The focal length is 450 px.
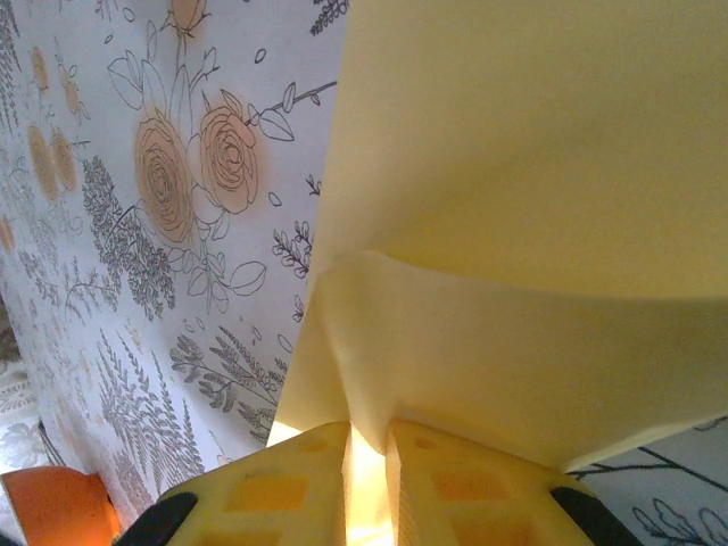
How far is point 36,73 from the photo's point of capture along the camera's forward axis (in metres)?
0.200

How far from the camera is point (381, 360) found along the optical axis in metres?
0.083

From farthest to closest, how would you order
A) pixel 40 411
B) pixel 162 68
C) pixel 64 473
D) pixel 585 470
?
pixel 40 411
pixel 64 473
pixel 162 68
pixel 585 470

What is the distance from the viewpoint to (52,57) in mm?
180

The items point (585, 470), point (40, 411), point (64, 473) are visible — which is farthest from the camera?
point (40, 411)

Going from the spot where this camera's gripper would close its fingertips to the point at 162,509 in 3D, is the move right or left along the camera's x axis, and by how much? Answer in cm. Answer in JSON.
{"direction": "left", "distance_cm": 2.9}

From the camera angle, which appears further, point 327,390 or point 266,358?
point 266,358

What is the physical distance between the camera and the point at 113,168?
166 millimetres

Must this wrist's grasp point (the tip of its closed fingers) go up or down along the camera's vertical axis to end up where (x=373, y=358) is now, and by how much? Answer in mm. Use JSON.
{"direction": "up", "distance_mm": 19}

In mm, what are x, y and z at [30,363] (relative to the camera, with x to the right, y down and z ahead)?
(-379, 102, 493)

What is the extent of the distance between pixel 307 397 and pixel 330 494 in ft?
0.132

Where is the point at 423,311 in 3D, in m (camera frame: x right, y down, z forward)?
(0.009, 0.006, 0.073)

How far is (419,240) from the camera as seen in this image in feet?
0.239

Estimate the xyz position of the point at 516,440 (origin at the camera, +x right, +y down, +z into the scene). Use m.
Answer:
(0.024, 0.026, 0.070)

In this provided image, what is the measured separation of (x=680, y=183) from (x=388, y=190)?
1.63 inches

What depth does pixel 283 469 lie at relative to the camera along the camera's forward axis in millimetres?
71

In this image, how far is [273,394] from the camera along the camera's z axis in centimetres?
12.5

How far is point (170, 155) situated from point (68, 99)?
88 mm

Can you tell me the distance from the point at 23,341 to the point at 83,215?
1.252ft

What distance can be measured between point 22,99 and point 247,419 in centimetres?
21.7

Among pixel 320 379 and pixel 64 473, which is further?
pixel 64 473

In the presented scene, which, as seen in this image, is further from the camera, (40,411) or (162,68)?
(40,411)

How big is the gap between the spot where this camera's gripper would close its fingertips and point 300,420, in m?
0.021

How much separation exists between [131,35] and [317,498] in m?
0.137

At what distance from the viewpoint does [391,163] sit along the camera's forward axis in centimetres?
7.4

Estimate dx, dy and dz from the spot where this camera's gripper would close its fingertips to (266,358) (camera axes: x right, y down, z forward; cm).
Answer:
(-2.9, -1.2, 2.9)

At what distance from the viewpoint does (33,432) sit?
1.967ft
